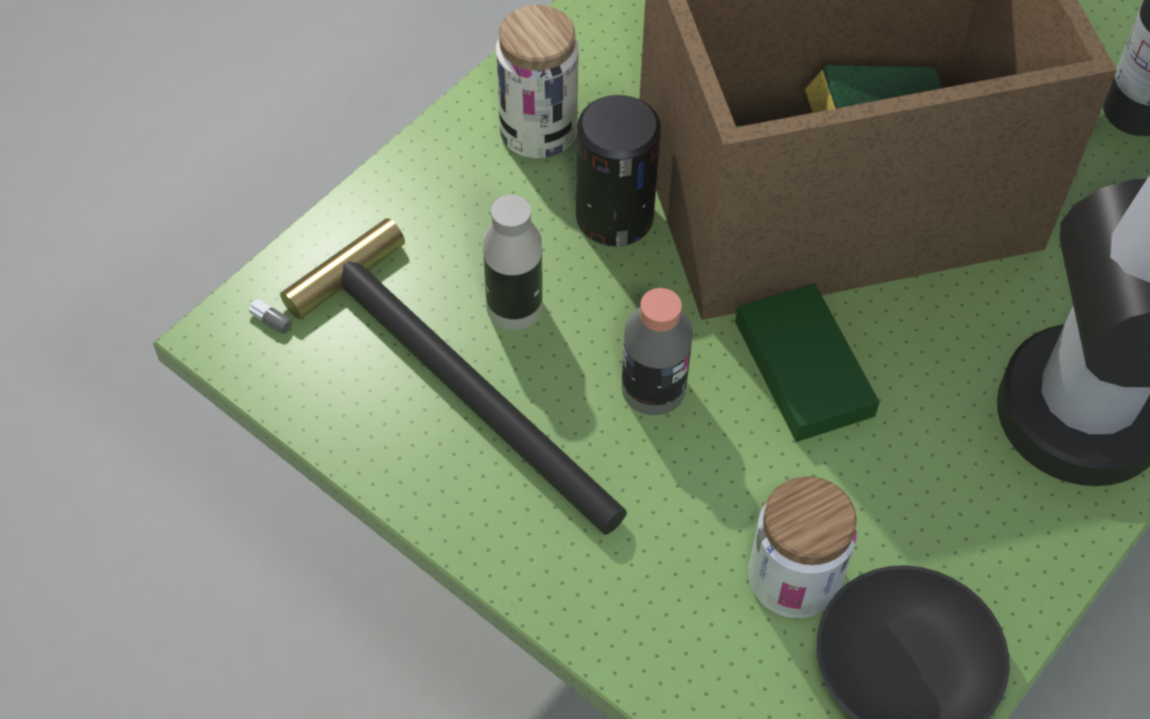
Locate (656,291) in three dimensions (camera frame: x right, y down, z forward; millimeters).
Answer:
(60, -50, 1271)

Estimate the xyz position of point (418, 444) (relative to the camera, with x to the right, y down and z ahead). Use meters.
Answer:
(-0.122, 0.066, 1.331)

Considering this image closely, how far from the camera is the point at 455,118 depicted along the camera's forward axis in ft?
4.958

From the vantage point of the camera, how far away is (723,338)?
4.552ft

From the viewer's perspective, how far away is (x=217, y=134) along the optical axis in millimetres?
2299

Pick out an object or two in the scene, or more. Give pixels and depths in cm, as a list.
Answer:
- box (806, 362): 134.7 cm
- plug (270, 316): 137.8 cm

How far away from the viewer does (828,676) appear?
1.205 metres

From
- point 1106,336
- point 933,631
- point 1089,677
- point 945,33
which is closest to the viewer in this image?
point 1106,336

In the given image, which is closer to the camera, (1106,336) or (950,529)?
(1106,336)

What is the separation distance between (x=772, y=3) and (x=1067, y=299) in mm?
343

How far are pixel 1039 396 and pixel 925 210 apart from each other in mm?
169

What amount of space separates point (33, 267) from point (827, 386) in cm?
122.8

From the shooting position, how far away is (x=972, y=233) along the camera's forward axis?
1389 millimetres

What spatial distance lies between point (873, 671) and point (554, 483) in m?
0.271

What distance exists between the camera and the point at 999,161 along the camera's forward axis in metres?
1.314

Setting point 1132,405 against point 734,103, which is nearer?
point 1132,405

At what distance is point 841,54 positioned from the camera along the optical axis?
145.7cm

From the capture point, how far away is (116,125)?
7.567 feet
